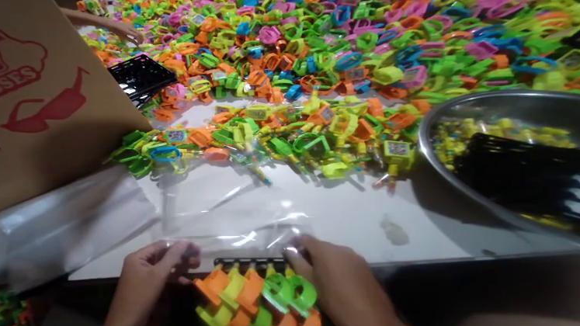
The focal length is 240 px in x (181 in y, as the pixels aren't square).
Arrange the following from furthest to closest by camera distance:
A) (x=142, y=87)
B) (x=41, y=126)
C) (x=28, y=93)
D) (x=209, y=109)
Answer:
(x=209, y=109) > (x=142, y=87) > (x=41, y=126) > (x=28, y=93)

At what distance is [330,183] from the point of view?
0.509m

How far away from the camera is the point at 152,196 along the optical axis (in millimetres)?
453

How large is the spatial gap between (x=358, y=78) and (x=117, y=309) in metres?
0.745

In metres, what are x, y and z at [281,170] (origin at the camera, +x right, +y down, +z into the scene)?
(-0.022, 0.019, 0.516)

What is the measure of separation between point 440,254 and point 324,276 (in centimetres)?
21.9

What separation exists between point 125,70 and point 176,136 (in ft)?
0.858

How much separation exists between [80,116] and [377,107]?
58.4 centimetres

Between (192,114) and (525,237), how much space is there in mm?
671

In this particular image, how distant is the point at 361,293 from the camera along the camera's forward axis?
319 mm

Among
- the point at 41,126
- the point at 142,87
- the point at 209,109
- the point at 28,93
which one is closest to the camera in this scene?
the point at 28,93

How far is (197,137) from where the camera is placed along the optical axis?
0.500 m

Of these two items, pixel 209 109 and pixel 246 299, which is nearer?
pixel 246 299

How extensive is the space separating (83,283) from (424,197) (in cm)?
61.0

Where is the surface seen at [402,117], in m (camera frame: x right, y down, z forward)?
(0.211, -0.124, 0.570)

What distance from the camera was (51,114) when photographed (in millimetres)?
313

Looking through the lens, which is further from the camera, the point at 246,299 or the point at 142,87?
the point at 142,87

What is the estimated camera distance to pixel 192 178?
48.4cm

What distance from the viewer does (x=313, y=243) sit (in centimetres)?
36.0

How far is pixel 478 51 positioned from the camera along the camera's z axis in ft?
2.228

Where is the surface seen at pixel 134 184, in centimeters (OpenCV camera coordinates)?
(-32.5, 6.4, 45.7)

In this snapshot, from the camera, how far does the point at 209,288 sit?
27.4 cm
